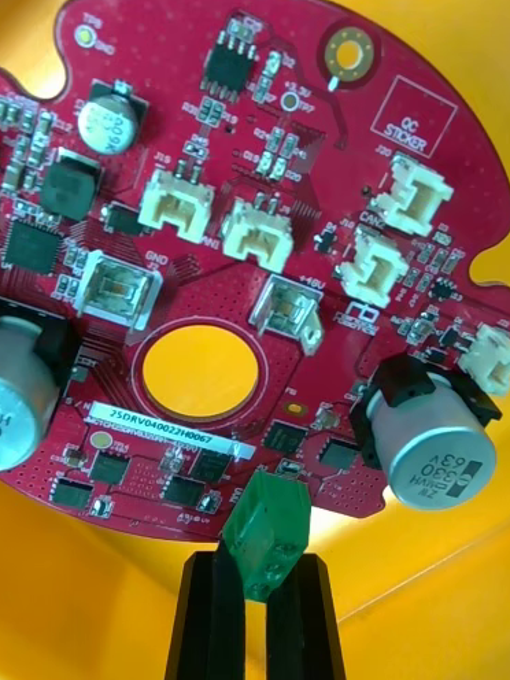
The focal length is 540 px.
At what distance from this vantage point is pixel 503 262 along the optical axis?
180mm

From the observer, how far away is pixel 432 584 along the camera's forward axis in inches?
9.17

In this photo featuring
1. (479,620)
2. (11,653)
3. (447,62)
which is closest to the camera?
(447,62)

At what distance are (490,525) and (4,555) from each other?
192mm

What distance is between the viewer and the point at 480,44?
15.2 centimetres

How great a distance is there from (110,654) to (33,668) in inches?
1.31

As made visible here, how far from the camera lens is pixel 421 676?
214 mm

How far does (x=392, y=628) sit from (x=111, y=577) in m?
0.121

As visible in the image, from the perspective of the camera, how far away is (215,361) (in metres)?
0.195

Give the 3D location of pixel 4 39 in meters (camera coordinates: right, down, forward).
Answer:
(-0.073, -0.087, 0.152)

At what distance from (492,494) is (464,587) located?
1.60 inches

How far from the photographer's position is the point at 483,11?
0.148 meters

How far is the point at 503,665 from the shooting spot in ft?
0.648

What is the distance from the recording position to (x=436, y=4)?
0.485 ft

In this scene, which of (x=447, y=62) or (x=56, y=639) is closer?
(x=447, y=62)

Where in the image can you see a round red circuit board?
[262, 277]

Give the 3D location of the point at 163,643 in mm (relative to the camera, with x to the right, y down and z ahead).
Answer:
(-38, 128, 231)

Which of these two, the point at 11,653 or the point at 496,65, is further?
the point at 11,653
